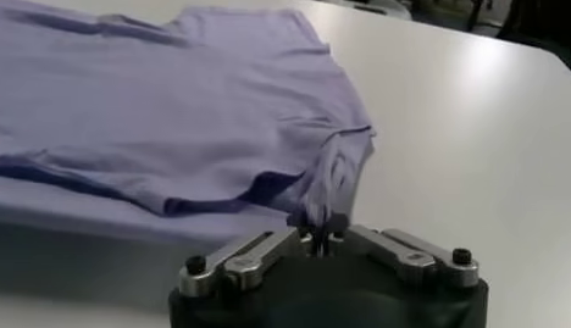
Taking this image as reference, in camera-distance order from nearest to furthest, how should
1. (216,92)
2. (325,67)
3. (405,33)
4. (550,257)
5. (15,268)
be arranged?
(15,268)
(550,257)
(216,92)
(325,67)
(405,33)

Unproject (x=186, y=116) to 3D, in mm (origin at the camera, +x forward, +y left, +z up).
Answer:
(322, 76, 37)

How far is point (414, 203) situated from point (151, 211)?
0.180 meters

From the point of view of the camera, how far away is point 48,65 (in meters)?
0.368

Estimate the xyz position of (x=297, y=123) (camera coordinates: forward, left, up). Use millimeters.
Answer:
(311, -10, 31)

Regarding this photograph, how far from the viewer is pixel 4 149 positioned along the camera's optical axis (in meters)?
0.293

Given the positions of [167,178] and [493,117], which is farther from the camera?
[493,117]

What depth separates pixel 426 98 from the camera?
0.413 m

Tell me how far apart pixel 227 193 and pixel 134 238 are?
61 millimetres

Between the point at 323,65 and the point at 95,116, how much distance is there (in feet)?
0.702

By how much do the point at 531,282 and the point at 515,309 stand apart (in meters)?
0.028

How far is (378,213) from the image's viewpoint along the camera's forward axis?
0.912ft

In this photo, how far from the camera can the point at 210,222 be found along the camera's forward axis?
0.847 feet

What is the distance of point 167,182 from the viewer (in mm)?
275

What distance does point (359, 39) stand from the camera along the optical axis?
1.661 ft

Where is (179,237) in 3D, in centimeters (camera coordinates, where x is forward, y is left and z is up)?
(25.3, 6.3, -4.4)

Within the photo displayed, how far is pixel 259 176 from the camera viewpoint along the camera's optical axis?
276 mm

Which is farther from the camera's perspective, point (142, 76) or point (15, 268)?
point (142, 76)

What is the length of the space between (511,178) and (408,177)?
9.6 cm

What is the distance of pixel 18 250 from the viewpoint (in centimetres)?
23.4

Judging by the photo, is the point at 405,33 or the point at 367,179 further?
the point at 405,33

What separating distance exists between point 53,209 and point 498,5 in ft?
13.316

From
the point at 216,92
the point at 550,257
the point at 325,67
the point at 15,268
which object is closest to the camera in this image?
the point at 15,268
